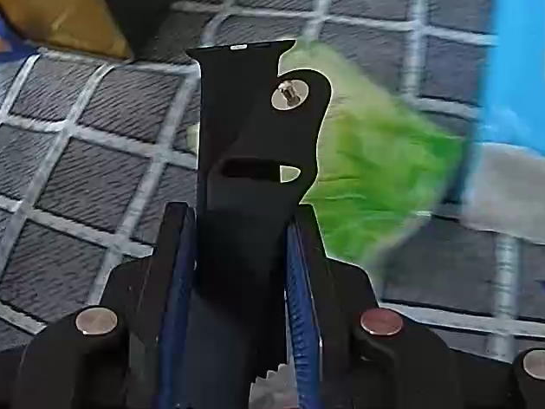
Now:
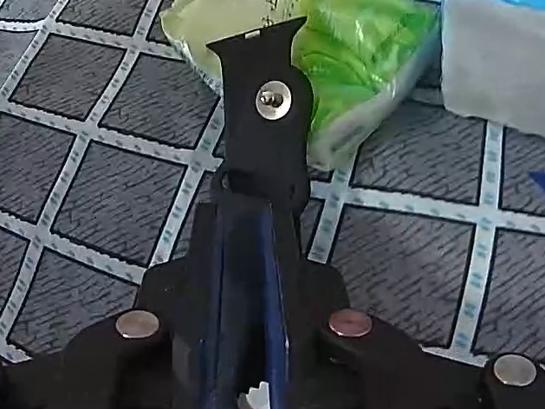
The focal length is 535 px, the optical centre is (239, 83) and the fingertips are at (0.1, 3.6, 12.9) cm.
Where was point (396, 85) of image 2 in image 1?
[426, 211]
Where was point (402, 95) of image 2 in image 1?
[429, 217]
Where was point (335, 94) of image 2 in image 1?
[372, 221]
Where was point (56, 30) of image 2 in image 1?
[77, 134]
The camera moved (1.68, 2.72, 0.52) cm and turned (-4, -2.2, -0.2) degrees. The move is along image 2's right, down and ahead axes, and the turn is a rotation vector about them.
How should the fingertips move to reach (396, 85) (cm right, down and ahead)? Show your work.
In image 1: (426, 211)
Lens distortion: too large to triangulate
Estimated depth ~ 14.0 cm
Right of the camera = (x - centre x) * depth / focal length = (396 - 239) * 14.0 / 535 = 4.1 cm
Down from the camera = (y - centre y) * depth / focal length = (85 - 83) * 14.0 / 535 = 0.1 cm
From the fingertips = (right, down, depth) - fingertips = (4.1, 0.1, 14.0) - (0.1, 3.6, 12.9) = (4.0, -3.5, 1.1) cm
Is that point where the fingertips would close? no
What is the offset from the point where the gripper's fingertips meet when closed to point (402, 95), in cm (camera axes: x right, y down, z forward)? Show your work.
In image 1: (429, 217)
Lens distortion: too large to triangulate
Estimated depth ~ 14.5 cm
Right of the camera ~ 4.6 cm
Down from the camera ~ 0.3 cm
From the fingertips = (right, down, depth) - fingertips = (4.6, 0.3, 14.5) - (0.1, 3.6, 12.9) = (4.5, -3.3, 1.6) cm
Is that point where the fingertips would close? no
